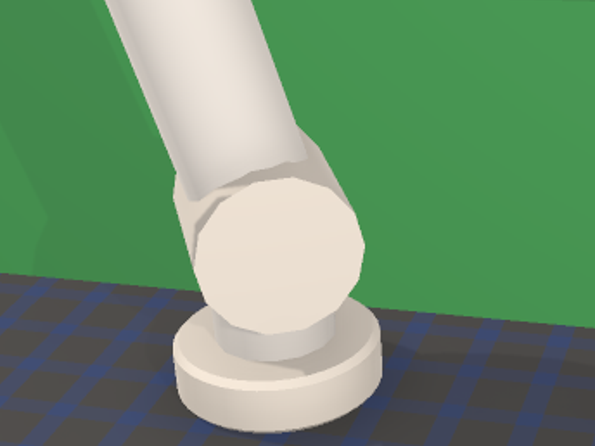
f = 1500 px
**Question:** How far apart are the spot at pixel [229, 263] and the spot at pixel [229, 104] in real space, point to point?
**Answer:** 8.8 cm

**Question:** Check if the spot at pixel [445, 139] is closer to camera than the spot at pixel [229, 263]. Return a boolean.
**Answer:** false

**Question:** what's the real distance the spot at pixel [151, 170] to the spot at pixel [457, 280]
**Answer:** 26.6 cm

**Question:** What's the depth of the spot at pixel [322, 83] in this frame?
**Answer:** 114.5 cm

